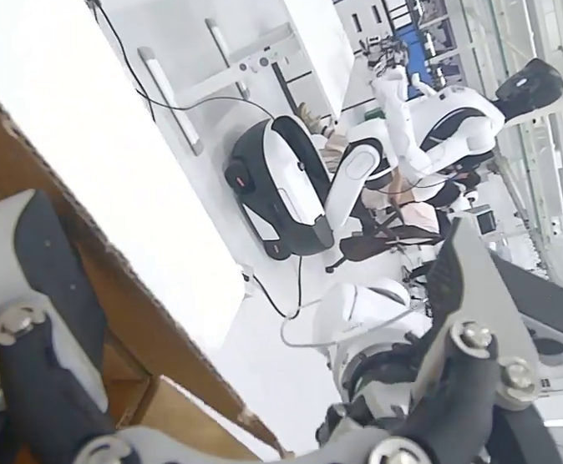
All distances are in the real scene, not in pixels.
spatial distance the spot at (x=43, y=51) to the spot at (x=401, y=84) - 60 inches
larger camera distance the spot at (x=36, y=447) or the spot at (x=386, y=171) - the spot at (x=386, y=171)
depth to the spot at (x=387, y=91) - 65 inches
